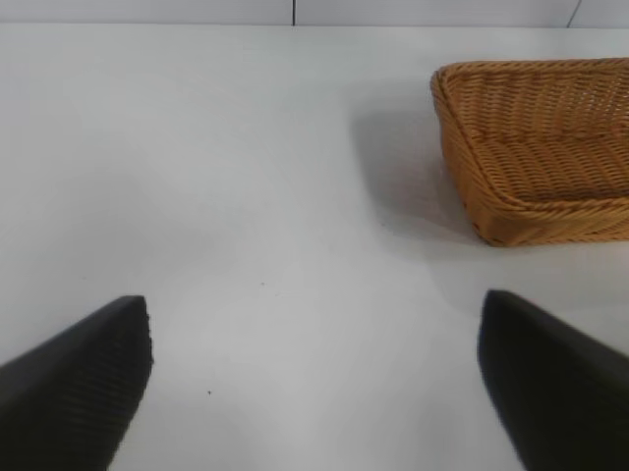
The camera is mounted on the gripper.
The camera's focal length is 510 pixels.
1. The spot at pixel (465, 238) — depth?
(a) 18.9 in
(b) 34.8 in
a
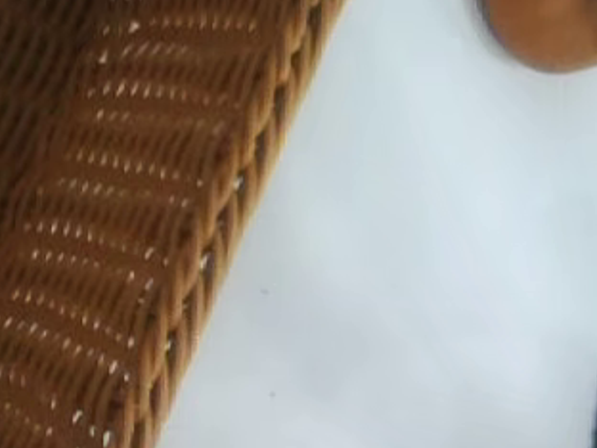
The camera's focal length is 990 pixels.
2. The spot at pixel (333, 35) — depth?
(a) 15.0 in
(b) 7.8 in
a
